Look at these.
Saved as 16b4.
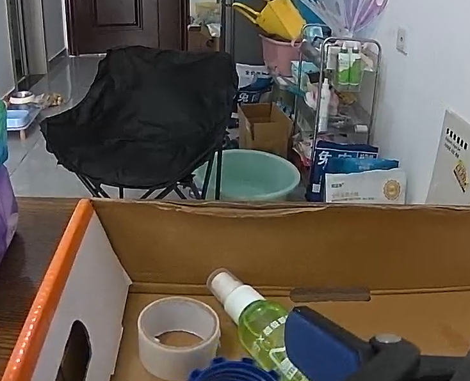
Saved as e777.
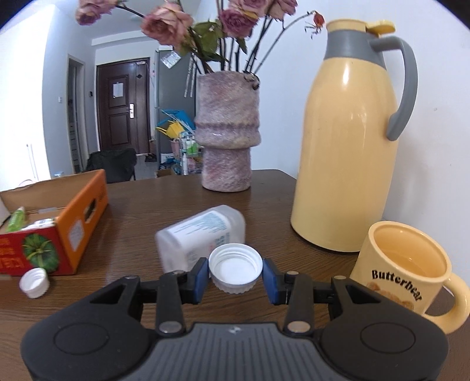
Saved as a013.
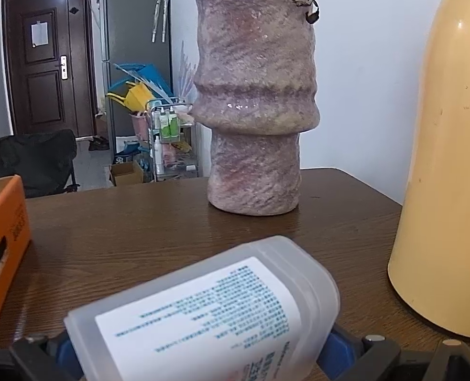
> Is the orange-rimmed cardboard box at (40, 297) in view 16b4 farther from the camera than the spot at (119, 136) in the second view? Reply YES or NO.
NO
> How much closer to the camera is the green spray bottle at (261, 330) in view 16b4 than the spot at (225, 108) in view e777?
0.4 feet
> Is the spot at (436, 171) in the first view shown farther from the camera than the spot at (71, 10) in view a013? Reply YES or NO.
NO
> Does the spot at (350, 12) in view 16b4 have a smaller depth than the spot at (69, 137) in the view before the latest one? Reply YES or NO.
YES
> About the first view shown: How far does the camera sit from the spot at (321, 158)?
6.1 feet
